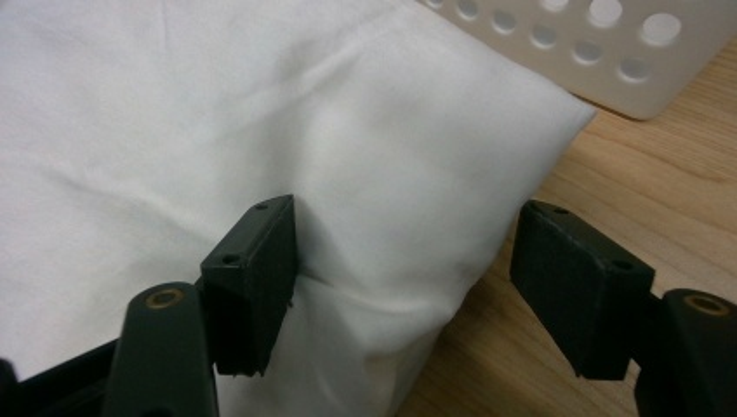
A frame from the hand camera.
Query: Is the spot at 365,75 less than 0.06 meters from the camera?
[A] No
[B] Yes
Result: [A]
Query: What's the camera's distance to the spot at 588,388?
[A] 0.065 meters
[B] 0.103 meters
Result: [B]
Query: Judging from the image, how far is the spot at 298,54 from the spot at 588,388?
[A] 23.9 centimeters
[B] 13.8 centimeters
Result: [B]
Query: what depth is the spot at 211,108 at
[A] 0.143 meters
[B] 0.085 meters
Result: [A]
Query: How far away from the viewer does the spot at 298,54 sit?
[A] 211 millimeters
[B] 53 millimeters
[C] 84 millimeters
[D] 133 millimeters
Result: [D]
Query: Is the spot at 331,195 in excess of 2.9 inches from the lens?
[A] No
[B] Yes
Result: [B]
